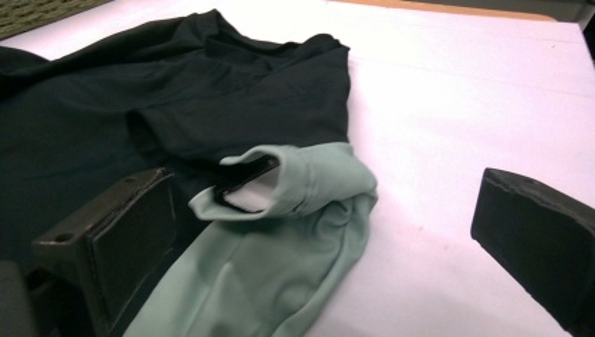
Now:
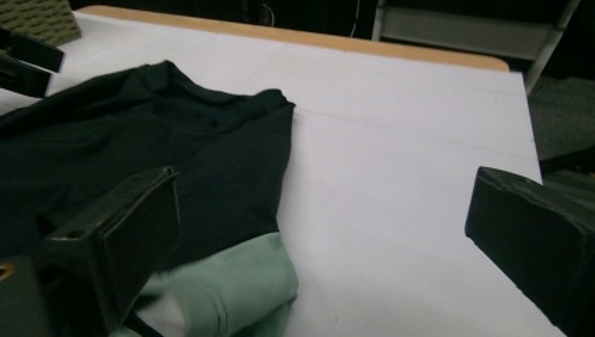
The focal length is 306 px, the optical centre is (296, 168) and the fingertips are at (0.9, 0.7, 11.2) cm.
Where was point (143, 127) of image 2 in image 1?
[201, 67]
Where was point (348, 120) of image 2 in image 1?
[401, 65]
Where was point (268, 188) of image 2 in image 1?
[335, 107]
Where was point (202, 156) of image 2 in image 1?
[266, 84]
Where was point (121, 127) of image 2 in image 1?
[181, 66]
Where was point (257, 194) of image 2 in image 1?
[325, 110]
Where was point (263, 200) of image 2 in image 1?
[331, 115]
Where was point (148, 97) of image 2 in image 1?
[199, 45]
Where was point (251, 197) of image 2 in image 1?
[319, 112]
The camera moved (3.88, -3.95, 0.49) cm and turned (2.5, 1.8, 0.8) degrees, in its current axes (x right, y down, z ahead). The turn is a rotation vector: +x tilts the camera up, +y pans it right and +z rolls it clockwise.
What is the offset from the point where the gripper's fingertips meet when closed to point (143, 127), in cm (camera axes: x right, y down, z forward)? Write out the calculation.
Match in image 1: (201, 67)
Lens distortion: small
Without the rotation = (201, 67) rotated by (-2.5, -1.8, -0.8) degrees = (190, 82)
Disparity in x = 190 - 143 = 47 px
Pixels from centre = 190 - 296 = -106 px
Depth = (focal length * move right - pixels from centre * move ahead) / disparity = (306 * 3.88 - (-106) * 0.49) / 47 = (1187.28 - (-51.94)) / 47 = 1239.22 / 47 = 26.4 cm
Right of the camera = (x - centre x) * depth / focal length = (143 - 296) * 26.4 / 306 = -13.2 cm
Down from the camera = (y - centre y) * depth / focal length = (127 - 168) * 26.4 / 306 = -3.5 cm
Offset = (right, down, depth) - fingertips = (-13.2, -3.5, 26.4) - (0.9, 0.7, 11.2) = (-14.1, -4.2, 15.2) cm
Would the fingertips close on that exact spot? no
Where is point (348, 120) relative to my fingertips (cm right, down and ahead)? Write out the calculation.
Match in image 1: (401, 65)
Lens distortion: small
Without the rotation = (401, 65) rotated by (-2.5, -1.8, -0.8) degrees = (388, 79)
Disparity in y = 79 - 120 = -41 px
Pixels from centre = 79 - 168 = -89 px
Depth = (focal length * move down - pixels from centre * move ahead) / disparity = (306 * (-3.95) - (-89) * 0.49) / (-41) = (-1208.7 - (-43.61)) / (-41) = -1165.09 / (-41) = 28.4 cm
Right of the camera = (x - centre x) * depth / focal length = (348 - 296) * 28.4 / 306 = 4.8 cm
Down from the camera = (y - centre y) * depth / focal length = (120 - 168) * 28.4 / 306 = -4.5 cm
Offset = (right, down, depth) - fingertips = (4.8, -4.5, 28.4) - (0.9, 0.7, 11.2) = (3.9, -5.2, 17.2) cm
Would the fingertips close on that exact spot? no
